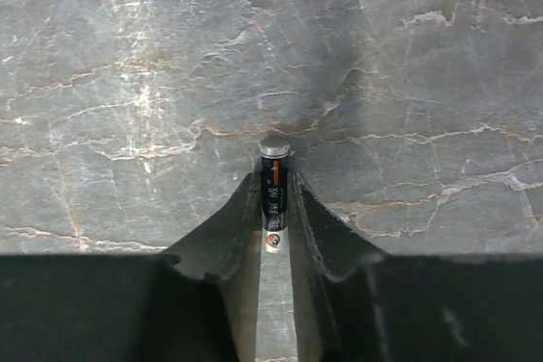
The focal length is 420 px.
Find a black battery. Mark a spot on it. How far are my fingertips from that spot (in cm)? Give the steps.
Where the fingertips would meet: pixel (274, 180), depth ~ 14.9 cm
Black battery: pixel (275, 149), depth ~ 14.5 cm
Forward = object depth - fingertip depth = 14.5 - 14.9 = -0.4 cm
Right of the fingertips ~ 0.1 cm
Down from the fingertips ~ -1.1 cm
Straight-line distance = sqrt(forward**2 + right**2 + down**2) = sqrt((-0.4)**2 + 0.1**2 + (-1.1)**2) = 1.2 cm
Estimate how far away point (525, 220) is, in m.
0.155
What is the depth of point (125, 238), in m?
0.164
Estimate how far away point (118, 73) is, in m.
0.142
